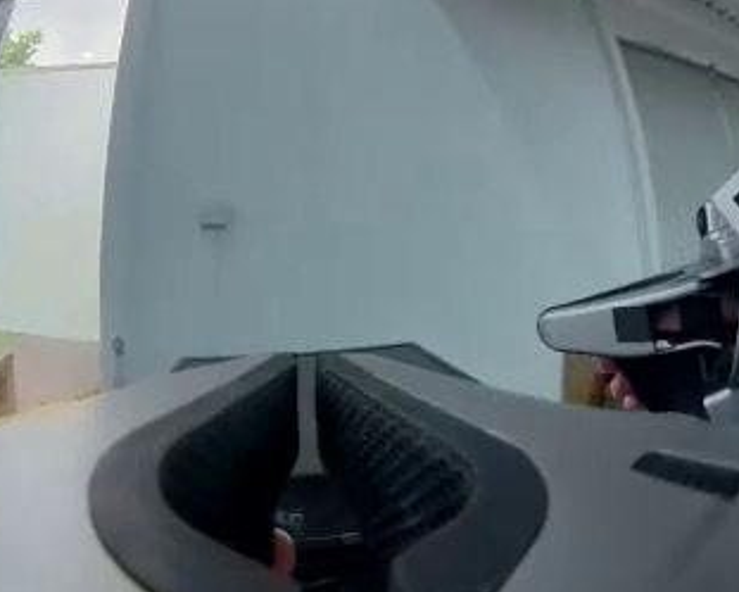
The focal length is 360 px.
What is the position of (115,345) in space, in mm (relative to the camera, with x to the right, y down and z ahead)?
(-495, 131, 636)

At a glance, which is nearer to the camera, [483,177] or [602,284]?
[483,177]

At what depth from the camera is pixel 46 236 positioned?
1218mm

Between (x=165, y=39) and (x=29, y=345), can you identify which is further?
(x=29, y=345)

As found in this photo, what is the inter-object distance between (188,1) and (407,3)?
93.6 centimetres

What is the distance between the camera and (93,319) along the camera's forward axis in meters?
1.326

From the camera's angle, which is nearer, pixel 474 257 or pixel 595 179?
pixel 474 257

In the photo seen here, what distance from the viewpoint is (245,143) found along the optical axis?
1099 millimetres

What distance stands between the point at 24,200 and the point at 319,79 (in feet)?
4.825

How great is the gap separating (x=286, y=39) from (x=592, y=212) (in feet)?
5.094

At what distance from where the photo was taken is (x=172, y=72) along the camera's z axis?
98.1cm

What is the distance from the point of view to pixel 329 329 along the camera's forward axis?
4.150ft

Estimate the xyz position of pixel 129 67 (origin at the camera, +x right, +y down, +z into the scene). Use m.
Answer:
(-0.862, -0.773, 0.919)

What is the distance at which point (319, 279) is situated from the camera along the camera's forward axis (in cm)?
123.3

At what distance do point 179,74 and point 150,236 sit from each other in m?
0.604

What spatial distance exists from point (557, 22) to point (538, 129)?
68.4cm

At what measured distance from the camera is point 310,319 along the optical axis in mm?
1242

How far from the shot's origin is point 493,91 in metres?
1.344

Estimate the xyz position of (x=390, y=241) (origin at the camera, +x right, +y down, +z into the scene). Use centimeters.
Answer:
(7.8, -19.1, 128.7)

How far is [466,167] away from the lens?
52.76 inches

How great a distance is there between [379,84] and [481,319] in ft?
3.241
